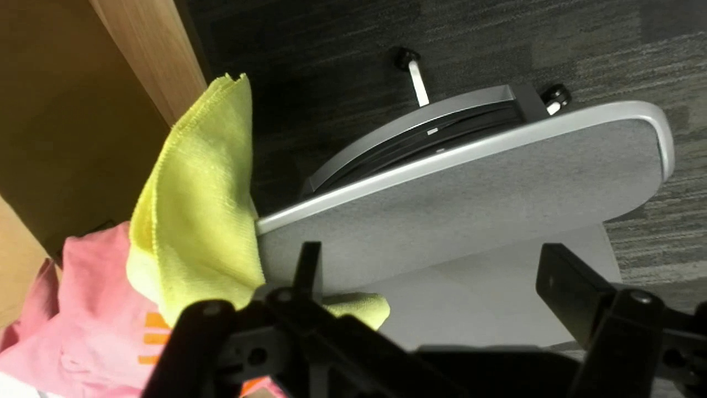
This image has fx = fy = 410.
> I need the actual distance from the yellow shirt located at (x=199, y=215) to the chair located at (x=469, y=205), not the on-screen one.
0.143 m
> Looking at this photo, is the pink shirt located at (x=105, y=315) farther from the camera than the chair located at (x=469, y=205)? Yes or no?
yes
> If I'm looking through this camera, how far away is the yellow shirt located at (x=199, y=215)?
0.219 m
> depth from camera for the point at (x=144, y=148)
0.544 m
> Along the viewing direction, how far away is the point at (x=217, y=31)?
1.292 m
